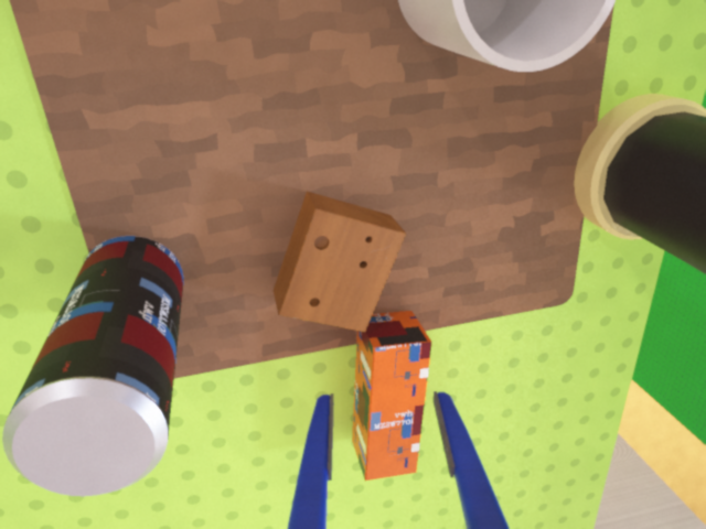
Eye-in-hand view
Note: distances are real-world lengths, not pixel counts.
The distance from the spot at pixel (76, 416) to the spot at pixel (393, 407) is 201 mm.
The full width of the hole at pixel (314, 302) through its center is 6 mm.
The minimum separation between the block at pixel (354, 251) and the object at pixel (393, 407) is 6 mm.
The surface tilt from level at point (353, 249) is 0 degrees.
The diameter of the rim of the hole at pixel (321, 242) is 8 mm.
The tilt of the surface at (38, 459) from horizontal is 0 degrees.
